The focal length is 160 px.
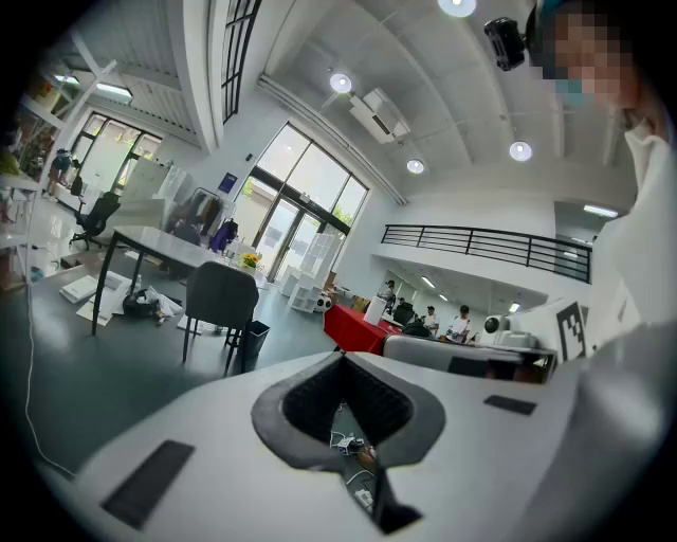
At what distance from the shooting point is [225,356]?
3.718ft

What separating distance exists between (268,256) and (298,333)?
109.43 inches

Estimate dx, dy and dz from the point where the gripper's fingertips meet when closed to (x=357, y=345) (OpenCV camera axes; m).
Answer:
(0.116, 0.549, 1.118)

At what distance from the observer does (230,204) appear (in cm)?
301.0

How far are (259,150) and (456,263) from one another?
228.68 inches

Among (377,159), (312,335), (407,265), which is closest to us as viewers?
(312,335)

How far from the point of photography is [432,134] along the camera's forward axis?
346.5 cm

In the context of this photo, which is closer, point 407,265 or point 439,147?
point 439,147

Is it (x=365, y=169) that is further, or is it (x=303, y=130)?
(x=365, y=169)

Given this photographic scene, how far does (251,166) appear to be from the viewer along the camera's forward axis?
3261 millimetres

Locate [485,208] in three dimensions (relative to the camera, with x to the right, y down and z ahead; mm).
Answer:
(3914, -1742, 3333)

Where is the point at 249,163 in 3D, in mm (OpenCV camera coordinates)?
(-2298, -2689, 3205)

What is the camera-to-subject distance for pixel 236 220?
3600 mm

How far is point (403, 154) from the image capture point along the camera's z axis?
4.61 meters

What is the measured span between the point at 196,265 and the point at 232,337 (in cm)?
102.8

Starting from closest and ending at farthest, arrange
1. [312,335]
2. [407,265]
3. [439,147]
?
1. [312,335]
2. [439,147]
3. [407,265]

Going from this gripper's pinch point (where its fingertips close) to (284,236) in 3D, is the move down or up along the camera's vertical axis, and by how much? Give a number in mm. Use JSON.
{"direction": "up", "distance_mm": 1066}

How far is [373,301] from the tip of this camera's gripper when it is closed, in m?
1.42

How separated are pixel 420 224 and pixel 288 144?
15.701 ft

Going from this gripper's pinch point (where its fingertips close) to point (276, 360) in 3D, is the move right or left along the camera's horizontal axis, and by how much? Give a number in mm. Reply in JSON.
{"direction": "left", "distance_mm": 676}

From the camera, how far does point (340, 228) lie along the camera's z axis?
5249 millimetres

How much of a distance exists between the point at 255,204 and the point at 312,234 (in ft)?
6.13

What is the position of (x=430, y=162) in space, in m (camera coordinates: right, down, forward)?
(3.034, -3.759, 4.465)

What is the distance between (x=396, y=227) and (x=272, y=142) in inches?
192.29

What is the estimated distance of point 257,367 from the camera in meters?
1.22

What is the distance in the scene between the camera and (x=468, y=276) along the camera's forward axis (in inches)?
141.61
